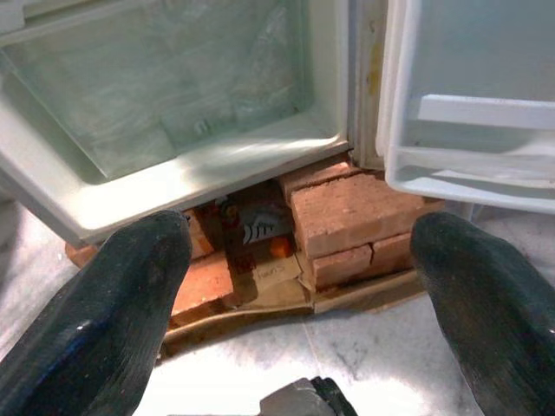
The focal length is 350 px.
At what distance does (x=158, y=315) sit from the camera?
79mm

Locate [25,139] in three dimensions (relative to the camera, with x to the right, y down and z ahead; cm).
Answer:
(-30.4, -8.0, 42.3)

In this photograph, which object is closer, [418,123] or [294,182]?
[418,123]

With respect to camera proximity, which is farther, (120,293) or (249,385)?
(249,385)

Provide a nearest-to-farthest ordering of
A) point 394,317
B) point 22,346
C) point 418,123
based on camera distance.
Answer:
point 22,346 < point 418,123 < point 394,317

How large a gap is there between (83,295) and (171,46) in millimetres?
450

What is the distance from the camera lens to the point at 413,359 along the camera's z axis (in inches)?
22.24

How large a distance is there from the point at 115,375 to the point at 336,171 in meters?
0.521

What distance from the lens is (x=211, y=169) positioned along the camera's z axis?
1.761ft

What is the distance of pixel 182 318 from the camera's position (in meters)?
0.600

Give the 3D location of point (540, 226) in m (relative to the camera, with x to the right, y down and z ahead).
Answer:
(0.505, 0.039, 0.677)

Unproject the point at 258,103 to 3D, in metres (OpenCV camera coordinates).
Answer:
(-0.031, -0.160, 0.550)

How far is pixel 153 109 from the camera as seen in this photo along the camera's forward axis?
0.496 metres

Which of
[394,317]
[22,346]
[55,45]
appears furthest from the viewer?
[394,317]

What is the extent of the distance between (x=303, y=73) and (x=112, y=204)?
0.347 metres

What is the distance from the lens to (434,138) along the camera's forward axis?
35.4cm

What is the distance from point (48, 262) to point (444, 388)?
2.674 ft

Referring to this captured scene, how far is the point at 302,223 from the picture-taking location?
519 mm

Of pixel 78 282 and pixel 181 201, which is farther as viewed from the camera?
pixel 181 201

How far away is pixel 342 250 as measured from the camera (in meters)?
0.546

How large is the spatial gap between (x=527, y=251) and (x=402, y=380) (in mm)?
343

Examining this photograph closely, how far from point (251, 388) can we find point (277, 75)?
49.3cm

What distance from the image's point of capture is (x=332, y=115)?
52.0 cm
